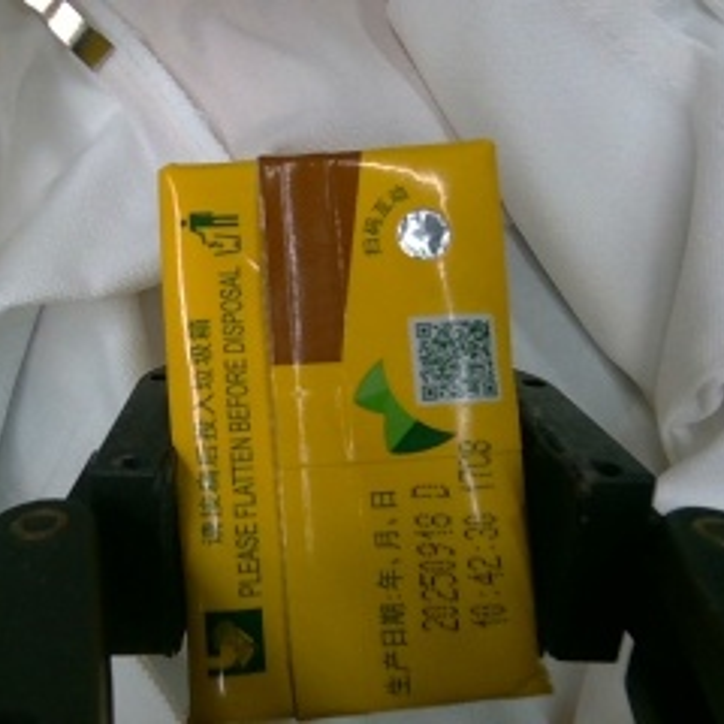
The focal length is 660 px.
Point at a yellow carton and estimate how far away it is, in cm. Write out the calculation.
Position in the image: (339, 309)
Endpoints: (179, 446), (516, 420)
Span in the image = √((516 - 179)² + (446 - 420)²) = 338 px
True span ≈ 3.7 cm
Distance from the camera = focal length · true span / span in the image = 660 · 3.7 / 338 = 7.2 cm
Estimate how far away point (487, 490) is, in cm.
7.1
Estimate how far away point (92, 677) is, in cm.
4.6
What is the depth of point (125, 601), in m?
0.07
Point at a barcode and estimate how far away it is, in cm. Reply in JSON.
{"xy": [454, 339], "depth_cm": 7.1}
